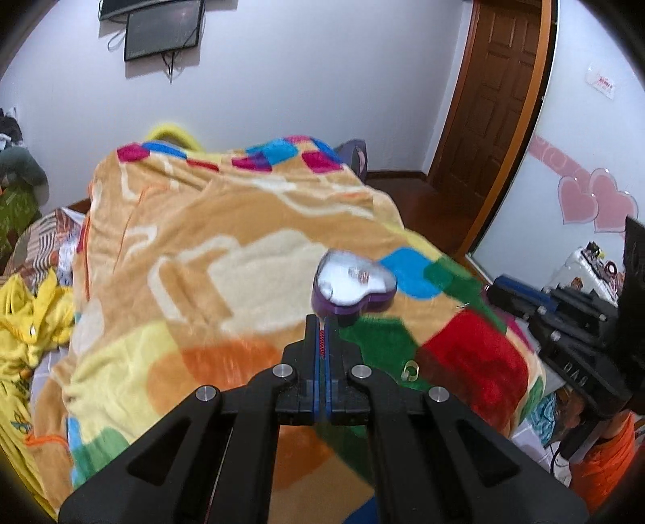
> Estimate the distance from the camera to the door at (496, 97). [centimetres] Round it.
116 cm from the camera.
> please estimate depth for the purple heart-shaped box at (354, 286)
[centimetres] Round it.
The purple heart-shaped box at (354, 286) sits about 28 cm away.
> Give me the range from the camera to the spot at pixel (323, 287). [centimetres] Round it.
Looks like 28 cm.
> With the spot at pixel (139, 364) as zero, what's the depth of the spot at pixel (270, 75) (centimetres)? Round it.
That's about 89 cm.
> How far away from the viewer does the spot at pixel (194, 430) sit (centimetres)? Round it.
Estimated at 5 cm.
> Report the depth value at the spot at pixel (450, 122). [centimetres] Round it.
163 cm from the camera.
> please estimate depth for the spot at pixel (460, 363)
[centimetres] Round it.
Estimated at 23 cm.
